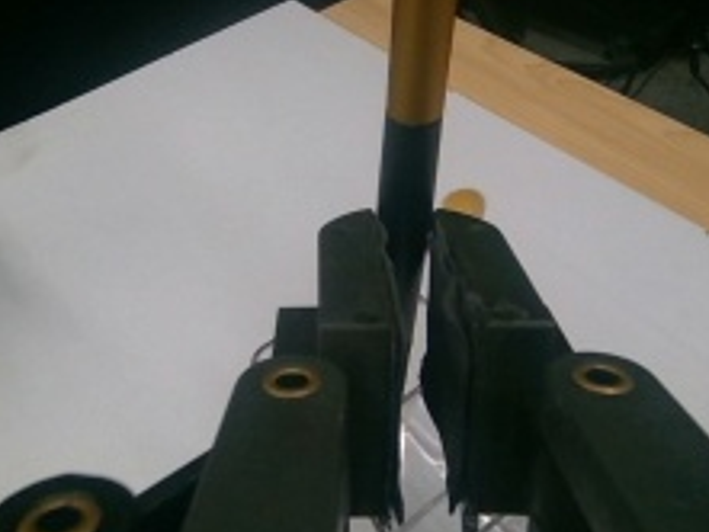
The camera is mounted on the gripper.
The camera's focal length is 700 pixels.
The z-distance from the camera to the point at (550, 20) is 1658 mm.
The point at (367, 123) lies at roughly 479 mm from the camera.
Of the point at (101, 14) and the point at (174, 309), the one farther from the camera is the point at (101, 14).
